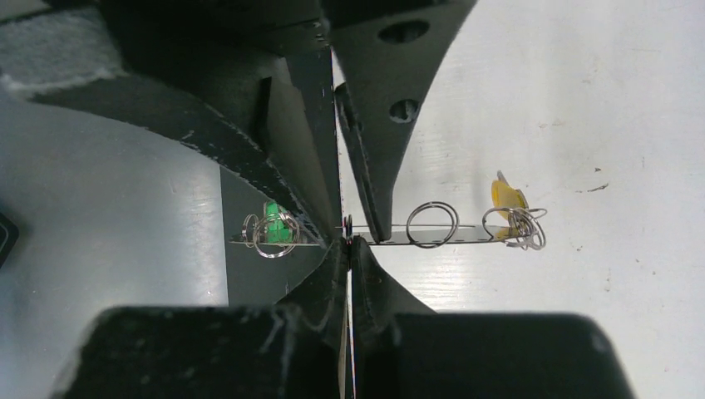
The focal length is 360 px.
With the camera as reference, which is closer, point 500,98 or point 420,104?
point 420,104

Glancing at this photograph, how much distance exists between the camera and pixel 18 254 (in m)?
0.431

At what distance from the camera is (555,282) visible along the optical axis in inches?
12.58

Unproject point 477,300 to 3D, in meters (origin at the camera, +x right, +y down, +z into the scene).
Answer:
(0.116, 0.091, 0.332)

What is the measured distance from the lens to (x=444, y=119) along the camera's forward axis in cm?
33.2

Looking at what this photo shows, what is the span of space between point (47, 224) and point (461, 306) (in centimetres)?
47.7

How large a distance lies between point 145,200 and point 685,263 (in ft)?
1.714

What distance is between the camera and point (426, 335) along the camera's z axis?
3.2 cm

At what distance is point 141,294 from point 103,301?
0.051 m

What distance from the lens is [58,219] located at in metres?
0.418

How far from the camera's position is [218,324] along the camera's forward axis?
3.2 cm

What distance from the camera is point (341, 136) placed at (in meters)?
0.353

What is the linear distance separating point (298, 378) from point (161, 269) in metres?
0.420

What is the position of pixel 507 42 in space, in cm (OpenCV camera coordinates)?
(13.9, -14.4, 32.0)

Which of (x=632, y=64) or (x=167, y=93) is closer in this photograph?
(x=167, y=93)

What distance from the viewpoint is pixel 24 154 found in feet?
1.389

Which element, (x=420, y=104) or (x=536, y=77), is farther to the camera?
(x=536, y=77)
